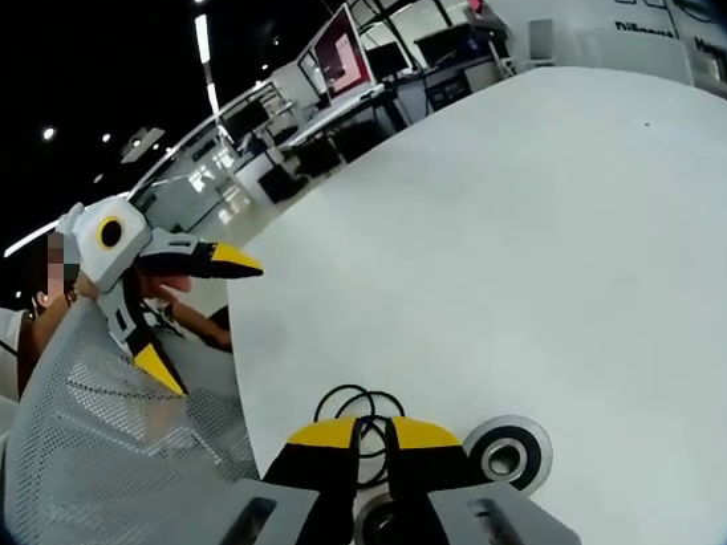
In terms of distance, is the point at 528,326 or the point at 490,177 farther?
the point at 490,177

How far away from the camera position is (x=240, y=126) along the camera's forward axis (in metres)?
3.07

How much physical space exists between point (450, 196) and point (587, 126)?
249mm

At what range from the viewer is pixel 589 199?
17.6cm

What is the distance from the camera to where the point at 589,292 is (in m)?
0.13

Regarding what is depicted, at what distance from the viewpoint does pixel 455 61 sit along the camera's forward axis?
5.503ft

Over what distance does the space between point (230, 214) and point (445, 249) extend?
4932 millimetres

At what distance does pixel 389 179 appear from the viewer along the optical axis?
39.0 centimetres

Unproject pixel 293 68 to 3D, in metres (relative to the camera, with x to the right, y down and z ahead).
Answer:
(-1.365, -3.908, 4.196)

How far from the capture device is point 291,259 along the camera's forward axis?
0.35m

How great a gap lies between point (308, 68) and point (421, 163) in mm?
5504

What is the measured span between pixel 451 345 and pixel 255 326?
8.30 inches

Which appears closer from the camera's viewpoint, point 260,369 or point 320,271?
point 260,369

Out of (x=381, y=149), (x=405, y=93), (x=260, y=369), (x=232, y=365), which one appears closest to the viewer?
(x=260, y=369)

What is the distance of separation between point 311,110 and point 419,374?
571.7 cm

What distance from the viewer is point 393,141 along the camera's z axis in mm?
551

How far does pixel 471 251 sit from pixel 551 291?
7.4cm

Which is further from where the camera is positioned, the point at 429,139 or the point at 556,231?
the point at 429,139

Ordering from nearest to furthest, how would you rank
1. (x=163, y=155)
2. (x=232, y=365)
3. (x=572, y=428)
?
(x=572, y=428) < (x=232, y=365) < (x=163, y=155)

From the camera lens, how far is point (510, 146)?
0.993 ft

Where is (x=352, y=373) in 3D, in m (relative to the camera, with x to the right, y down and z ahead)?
(-0.008, 0.068, 0.181)

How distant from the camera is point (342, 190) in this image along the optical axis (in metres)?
0.45

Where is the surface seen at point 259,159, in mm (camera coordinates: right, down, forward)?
(-1444, -1558, 3462)
